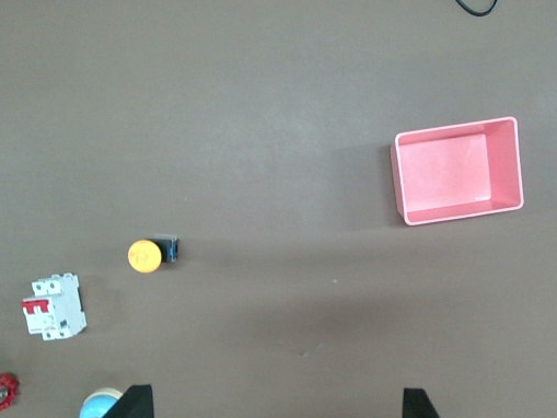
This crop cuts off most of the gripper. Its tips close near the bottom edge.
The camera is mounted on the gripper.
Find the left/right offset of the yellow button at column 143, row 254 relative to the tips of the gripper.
I need to move sideways to line up with the yellow button at column 143, row 254, and the move is 18.1 cm to the left.

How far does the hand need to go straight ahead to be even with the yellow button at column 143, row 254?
Counting only the direction the gripper points, the yellow button at column 143, row 254 is ahead of the jaw tips by 33.6 cm.

